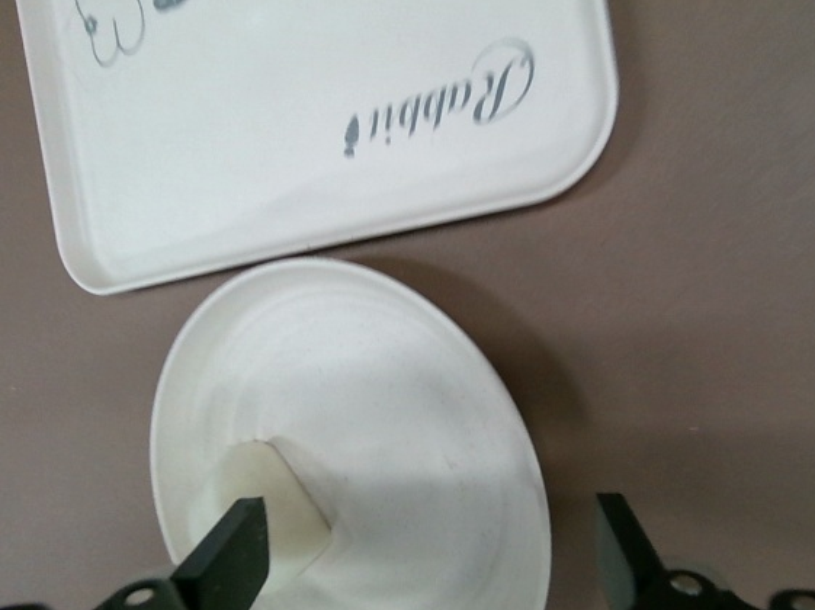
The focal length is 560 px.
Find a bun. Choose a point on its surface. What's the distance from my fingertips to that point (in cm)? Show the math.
Where the fingertips would meet: at (431, 506), depth ≈ 16.4 cm
Bun: at (278, 511), depth ≈ 24.0 cm
Forward = object depth − fingertip depth = 24.0 − 16.4 = 7.6 cm
Right of the fingertips ≈ -7.1 cm
Down from the fingertips ≈ 3.1 cm
Total distance = √(forward² + right² + down²) = √(7.6² + (-7.1)² + 3.1²) = 10.9 cm
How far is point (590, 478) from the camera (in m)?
0.21
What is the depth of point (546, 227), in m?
0.21
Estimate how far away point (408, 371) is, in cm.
22.8
